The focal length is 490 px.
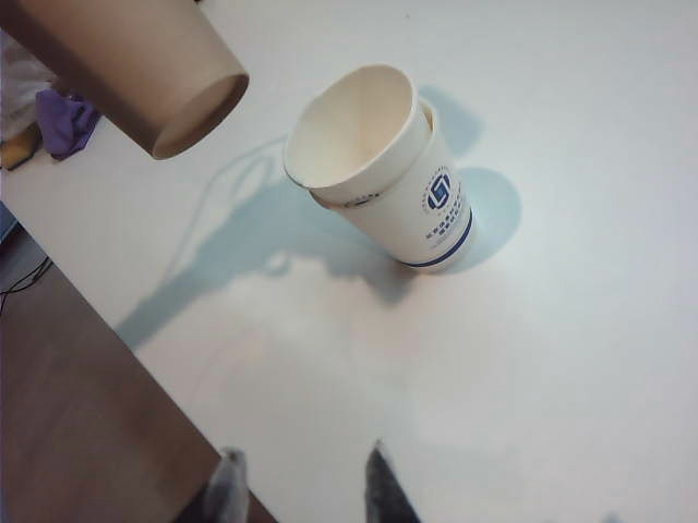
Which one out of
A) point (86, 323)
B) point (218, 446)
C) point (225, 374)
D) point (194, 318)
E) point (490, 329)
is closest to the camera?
point (490, 329)

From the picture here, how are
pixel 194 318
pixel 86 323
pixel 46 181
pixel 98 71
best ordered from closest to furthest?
pixel 98 71
pixel 194 318
pixel 46 181
pixel 86 323

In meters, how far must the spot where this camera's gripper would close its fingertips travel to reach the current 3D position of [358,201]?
0.140

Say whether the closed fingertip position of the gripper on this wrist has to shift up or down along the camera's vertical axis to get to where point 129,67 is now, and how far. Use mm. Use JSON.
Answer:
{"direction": "up", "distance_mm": 108}

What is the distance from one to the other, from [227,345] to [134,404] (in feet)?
4.576

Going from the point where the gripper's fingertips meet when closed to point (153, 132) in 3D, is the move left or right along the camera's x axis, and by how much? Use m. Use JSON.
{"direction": "left", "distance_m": 0.069}

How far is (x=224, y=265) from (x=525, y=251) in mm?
246

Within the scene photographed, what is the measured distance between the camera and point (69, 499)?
1490 millimetres

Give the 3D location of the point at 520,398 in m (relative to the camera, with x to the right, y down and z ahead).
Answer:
(0.079, 0.066, 0.236)

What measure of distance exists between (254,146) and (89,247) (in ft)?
0.771

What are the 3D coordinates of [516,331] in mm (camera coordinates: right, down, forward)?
(82, 37, 254)

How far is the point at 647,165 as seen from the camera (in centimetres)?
26.2

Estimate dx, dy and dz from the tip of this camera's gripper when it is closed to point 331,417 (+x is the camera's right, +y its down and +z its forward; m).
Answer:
(-0.005, 0.054, 0.190)

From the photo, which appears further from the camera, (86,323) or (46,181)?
(86,323)

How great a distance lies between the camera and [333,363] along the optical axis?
304 mm

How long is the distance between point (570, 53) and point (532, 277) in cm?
16.6

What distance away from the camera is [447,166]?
24.0cm

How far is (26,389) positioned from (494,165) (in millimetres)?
2198

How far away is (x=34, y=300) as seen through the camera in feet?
7.543

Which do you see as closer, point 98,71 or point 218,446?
point 98,71

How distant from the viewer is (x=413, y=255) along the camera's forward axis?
270 mm

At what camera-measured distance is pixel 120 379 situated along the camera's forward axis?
1662 mm

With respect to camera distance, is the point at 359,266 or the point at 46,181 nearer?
the point at 359,266

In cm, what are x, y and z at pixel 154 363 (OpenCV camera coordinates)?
(-16.0, 8.2, 39.7)

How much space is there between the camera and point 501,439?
0.232 meters

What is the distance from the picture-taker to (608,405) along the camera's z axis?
8.50 inches

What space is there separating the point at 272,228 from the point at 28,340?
2211mm
